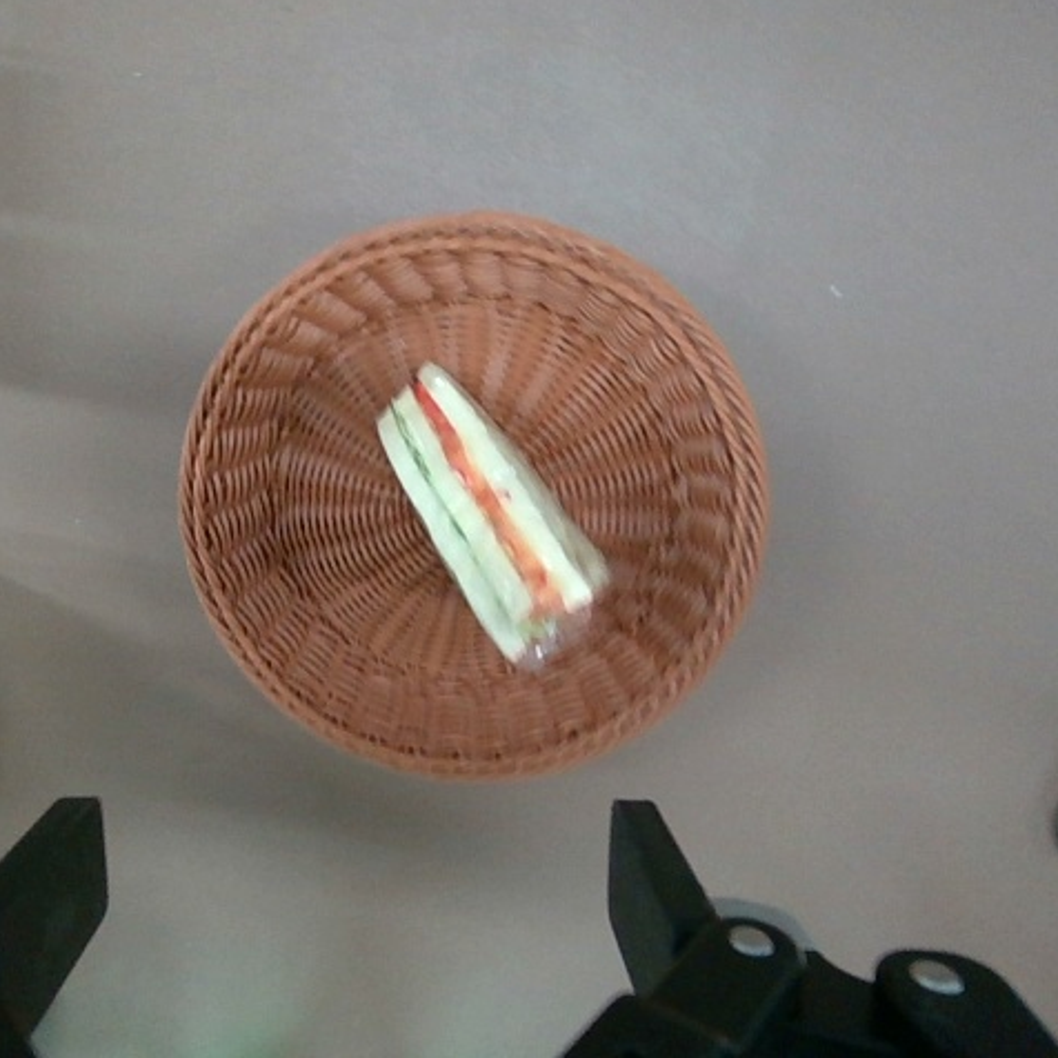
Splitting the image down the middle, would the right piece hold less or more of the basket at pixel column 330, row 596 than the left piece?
Less.
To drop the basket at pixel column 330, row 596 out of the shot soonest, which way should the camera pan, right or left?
Right.
